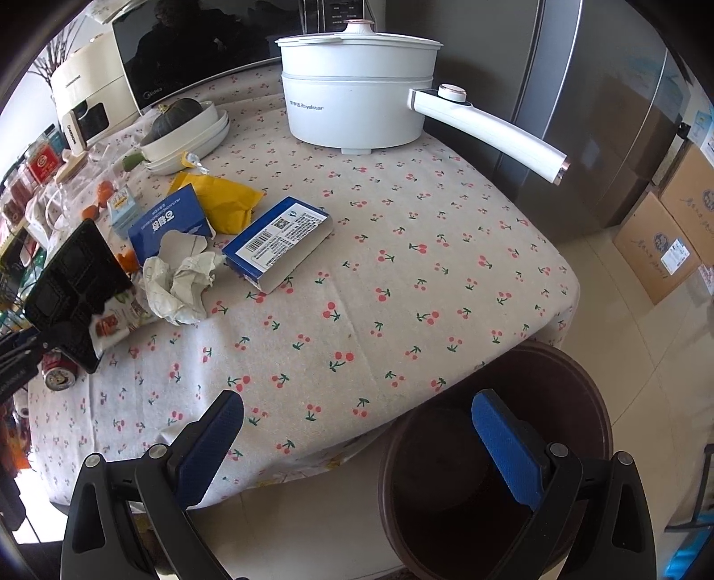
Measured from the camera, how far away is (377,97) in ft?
0.85

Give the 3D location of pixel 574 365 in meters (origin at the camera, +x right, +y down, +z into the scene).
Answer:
(0.226, 0.054, 0.218)

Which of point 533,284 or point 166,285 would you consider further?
point 533,284

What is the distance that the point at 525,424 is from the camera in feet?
0.25

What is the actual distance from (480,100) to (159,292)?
1.861 ft

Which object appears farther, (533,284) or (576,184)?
(576,184)

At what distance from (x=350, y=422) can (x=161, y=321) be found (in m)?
0.21

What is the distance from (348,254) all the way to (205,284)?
0.13 meters

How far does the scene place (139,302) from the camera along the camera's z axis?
199mm

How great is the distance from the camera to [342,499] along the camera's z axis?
1.338 ft

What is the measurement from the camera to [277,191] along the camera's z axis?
0.30 metres

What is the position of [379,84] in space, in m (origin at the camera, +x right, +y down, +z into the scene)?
(0.025, -0.274, 0.241)

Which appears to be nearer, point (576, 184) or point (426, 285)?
point (426, 285)

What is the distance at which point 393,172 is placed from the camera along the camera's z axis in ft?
1.04

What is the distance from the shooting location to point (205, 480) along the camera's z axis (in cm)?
6.7

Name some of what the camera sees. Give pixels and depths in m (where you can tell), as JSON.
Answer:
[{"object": "cherry-print tablecloth", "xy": [357, 290], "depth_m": 0.225}, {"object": "brown trash bin", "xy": [593, 401]}]

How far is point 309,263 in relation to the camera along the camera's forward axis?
24.0 centimetres

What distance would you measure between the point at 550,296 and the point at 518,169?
11.17 inches
